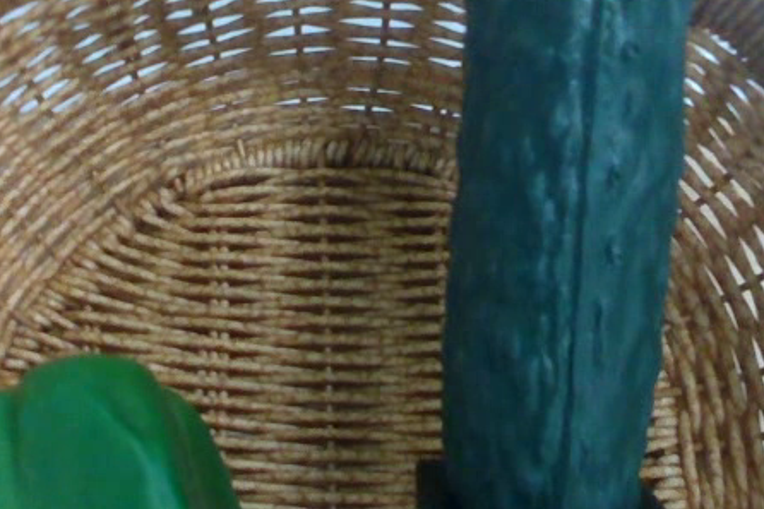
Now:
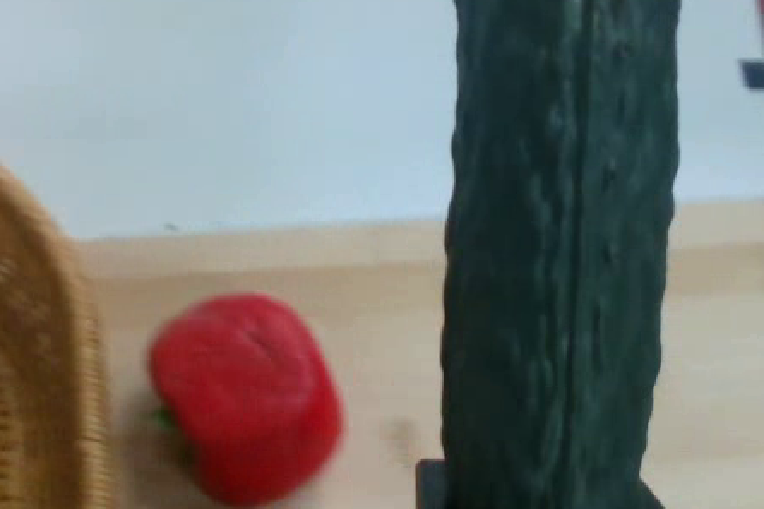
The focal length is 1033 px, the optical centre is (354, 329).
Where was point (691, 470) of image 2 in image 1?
out of view
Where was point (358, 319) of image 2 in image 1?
out of view
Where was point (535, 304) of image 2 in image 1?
moved
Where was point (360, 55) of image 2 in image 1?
out of view
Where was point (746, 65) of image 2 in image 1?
out of view
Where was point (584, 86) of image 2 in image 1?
moved
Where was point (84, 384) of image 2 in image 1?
out of view
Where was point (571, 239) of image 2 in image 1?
moved
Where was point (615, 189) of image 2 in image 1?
moved
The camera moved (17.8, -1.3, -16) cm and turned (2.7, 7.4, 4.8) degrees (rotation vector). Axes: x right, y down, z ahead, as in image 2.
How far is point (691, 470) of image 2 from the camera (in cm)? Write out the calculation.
In image 1: out of view, so can't triangulate
Depth ≈ 42.1 cm
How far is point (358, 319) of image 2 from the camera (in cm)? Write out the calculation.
In image 1: out of view, so can't triangulate
Depth ≈ 44.4 cm
